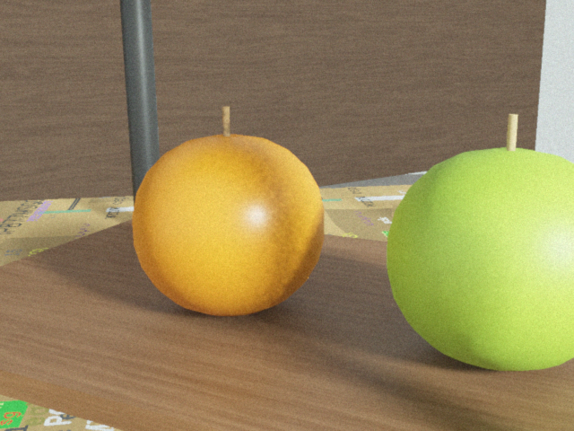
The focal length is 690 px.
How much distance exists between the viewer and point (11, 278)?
0.289 m

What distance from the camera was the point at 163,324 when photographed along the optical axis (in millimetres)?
240

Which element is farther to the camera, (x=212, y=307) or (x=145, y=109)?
(x=145, y=109)

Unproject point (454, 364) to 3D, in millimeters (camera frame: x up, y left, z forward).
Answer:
(-45, -50, 208)

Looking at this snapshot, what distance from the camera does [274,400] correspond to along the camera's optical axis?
188 millimetres

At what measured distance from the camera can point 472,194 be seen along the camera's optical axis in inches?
7.13

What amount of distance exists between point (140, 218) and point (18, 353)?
0.187ft

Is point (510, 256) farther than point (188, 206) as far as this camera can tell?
No

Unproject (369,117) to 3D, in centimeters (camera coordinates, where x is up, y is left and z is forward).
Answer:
(65.5, -55.4, 459.7)

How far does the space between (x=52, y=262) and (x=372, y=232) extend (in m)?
0.171

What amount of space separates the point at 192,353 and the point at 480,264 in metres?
0.095

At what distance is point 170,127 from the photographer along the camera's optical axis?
386.4 cm

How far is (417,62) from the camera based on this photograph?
15.487 ft

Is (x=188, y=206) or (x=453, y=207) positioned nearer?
(x=453, y=207)

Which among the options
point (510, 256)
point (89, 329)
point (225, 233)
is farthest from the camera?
point (89, 329)

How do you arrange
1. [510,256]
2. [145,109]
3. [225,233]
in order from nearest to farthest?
1. [510,256]
2. [225,233]
3. [145,109]

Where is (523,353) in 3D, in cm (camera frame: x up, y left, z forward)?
(-3.6, -6.2, 18.1)

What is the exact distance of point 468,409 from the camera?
182 mm

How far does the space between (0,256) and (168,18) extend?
3.586 metres

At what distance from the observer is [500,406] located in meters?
0.183

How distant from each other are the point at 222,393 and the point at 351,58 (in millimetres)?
4380

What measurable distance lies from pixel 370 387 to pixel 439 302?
0.107 feet

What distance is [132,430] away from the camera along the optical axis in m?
0.188
